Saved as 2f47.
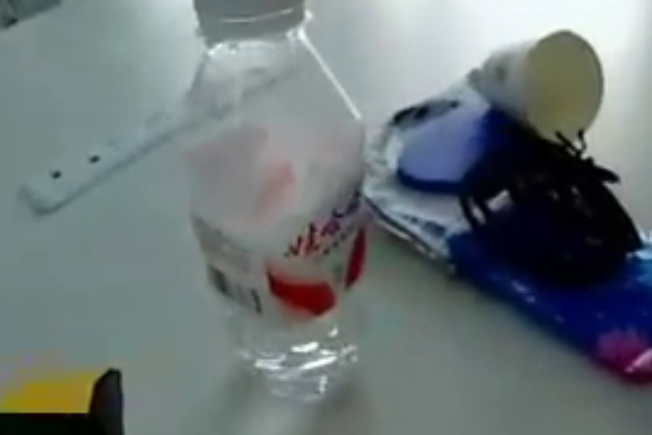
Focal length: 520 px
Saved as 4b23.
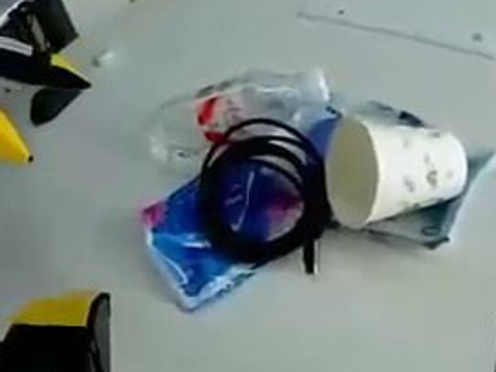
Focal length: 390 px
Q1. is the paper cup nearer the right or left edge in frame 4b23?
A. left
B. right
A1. B.

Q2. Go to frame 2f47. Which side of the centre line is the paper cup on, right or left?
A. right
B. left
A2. A.

